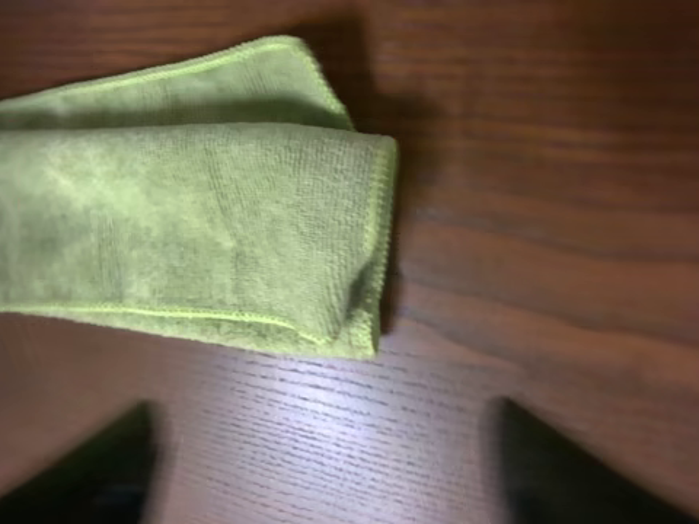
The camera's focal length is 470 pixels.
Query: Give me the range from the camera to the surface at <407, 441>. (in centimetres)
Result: 20.0 cm
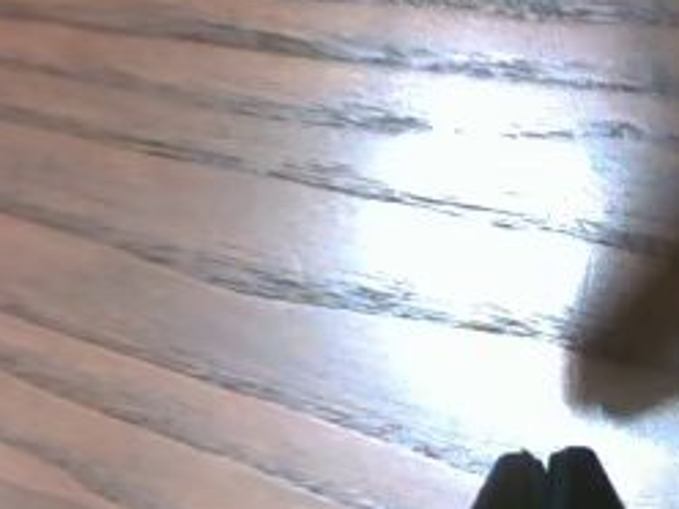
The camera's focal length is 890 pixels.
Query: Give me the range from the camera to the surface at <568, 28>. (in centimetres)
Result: 8.1 cm
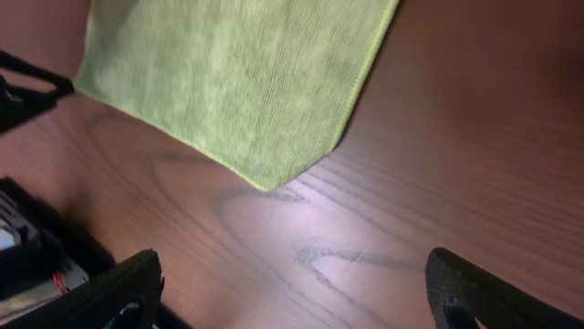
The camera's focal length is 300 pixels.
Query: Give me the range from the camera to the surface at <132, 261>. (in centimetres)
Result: 8.2 cm
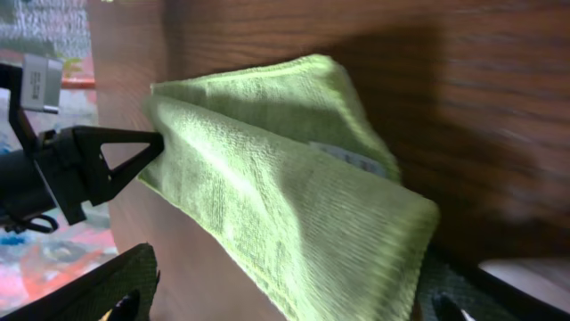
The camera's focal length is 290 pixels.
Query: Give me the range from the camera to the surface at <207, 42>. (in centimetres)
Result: 20.6 cm
